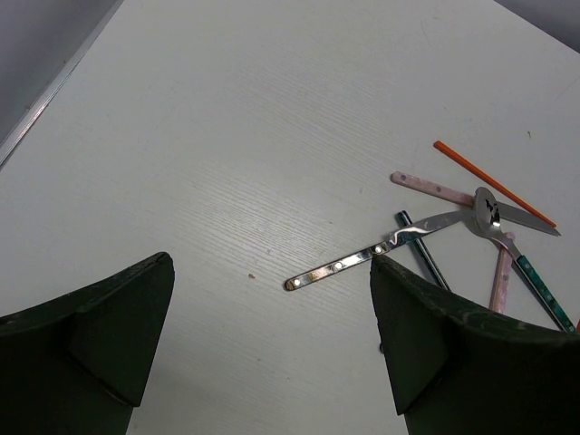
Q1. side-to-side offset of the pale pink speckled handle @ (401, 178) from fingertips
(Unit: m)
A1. Close to 0.139 m right.

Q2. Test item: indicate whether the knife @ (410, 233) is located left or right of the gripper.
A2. Easy: right.

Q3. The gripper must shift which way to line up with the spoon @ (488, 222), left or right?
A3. Right, I think.

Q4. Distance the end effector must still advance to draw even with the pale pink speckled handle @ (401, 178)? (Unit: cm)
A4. Something like 21.3 cm.

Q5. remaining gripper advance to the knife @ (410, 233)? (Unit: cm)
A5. 15.7 cm in the pointing direction.

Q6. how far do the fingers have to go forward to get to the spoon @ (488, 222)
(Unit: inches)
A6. 6.8 in.

